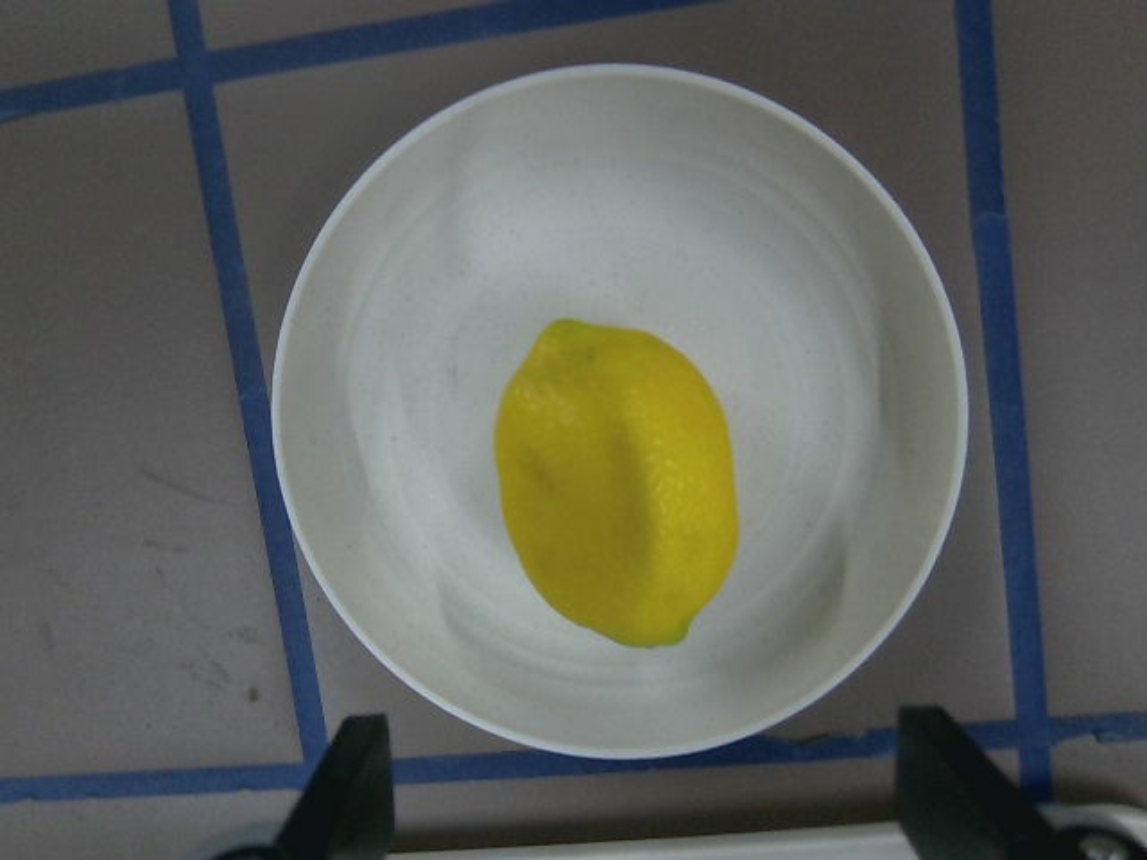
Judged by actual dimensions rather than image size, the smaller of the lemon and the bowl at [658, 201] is the lemon.
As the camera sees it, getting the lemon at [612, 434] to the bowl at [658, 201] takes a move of 0.016 m right, 0.069 m up and 0.046 m forward.
